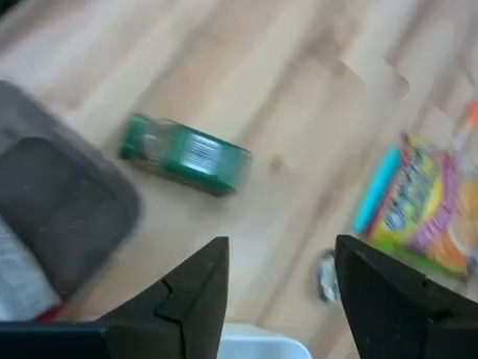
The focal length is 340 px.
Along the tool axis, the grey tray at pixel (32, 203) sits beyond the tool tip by 16.0 centimeters.
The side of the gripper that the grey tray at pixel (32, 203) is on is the left.
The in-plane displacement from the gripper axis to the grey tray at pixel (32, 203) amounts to 19.4 centimeters to the left and 4.9 centimeters down.
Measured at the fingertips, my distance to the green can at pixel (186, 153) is 19.0 centimeters.
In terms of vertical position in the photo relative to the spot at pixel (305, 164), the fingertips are further down.
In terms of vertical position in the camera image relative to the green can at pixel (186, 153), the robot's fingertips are further down.
